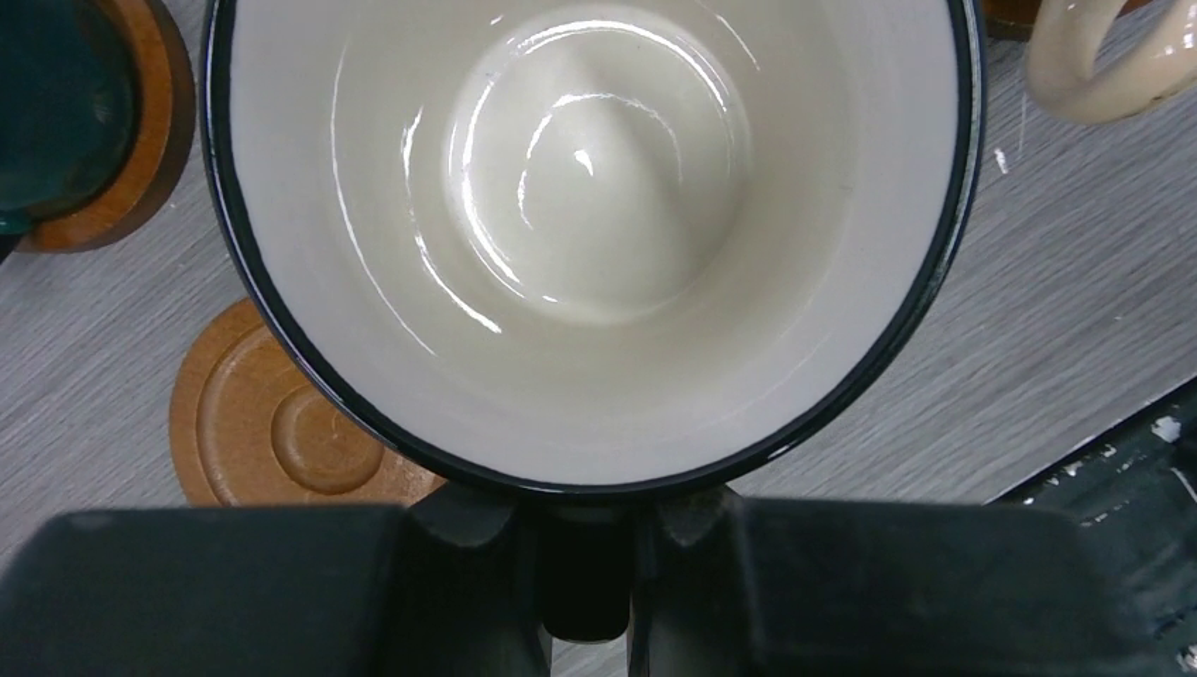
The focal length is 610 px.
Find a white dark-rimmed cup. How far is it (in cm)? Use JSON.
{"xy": [592, 212], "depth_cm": 12.7}
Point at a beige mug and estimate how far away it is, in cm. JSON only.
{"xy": [1086, 95], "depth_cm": 13.4}
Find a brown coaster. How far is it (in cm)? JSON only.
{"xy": [267, 450], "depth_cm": 21.3}
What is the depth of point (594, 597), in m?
0.106
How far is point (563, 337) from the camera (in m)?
0.117
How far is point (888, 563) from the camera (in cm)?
3.2
